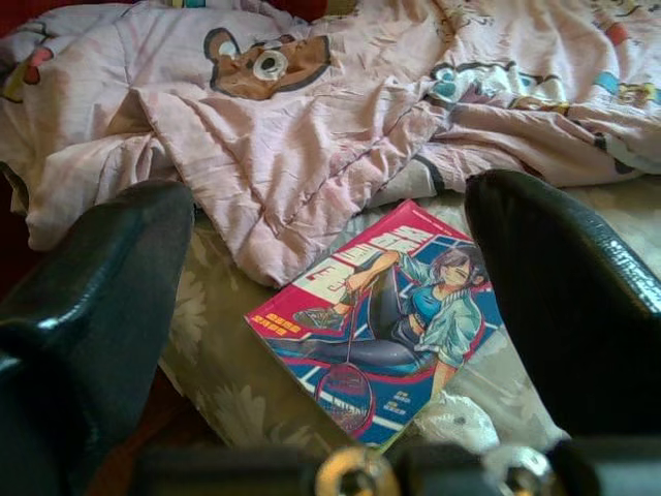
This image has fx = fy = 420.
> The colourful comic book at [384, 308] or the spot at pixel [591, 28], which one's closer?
colourful comic book at [384, 308]
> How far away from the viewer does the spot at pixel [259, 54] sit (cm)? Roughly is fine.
55
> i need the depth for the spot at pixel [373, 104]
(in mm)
407
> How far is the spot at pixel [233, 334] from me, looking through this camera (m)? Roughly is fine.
0.31
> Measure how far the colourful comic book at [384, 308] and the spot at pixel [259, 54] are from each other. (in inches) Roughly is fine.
16
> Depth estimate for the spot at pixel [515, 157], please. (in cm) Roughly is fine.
39
